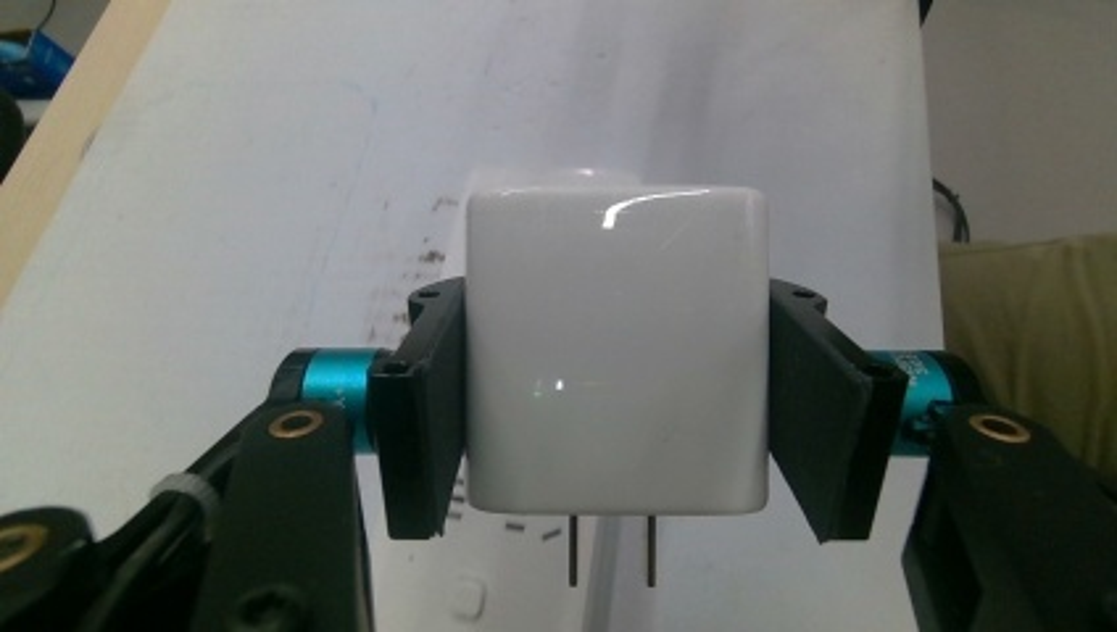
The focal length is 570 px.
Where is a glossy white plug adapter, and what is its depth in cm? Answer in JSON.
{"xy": [617, 272], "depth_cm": 7.8}
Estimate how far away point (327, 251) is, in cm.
31.1
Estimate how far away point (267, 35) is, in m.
0.387
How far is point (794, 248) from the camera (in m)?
0.266
